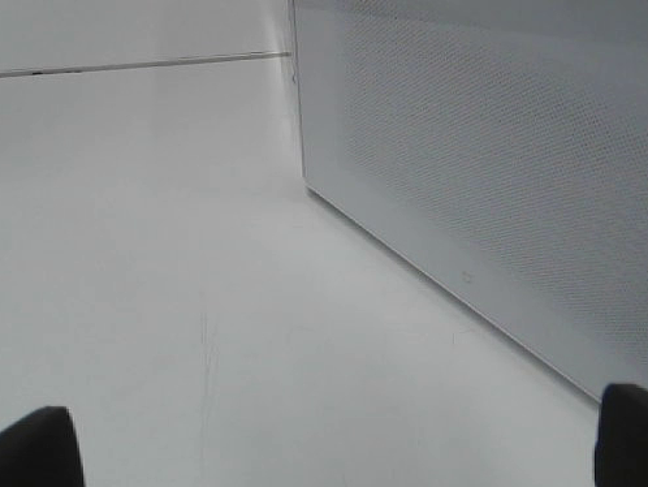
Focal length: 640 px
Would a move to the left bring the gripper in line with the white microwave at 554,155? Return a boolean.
false
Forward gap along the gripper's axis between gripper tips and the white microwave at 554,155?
roughly 216 millimetres
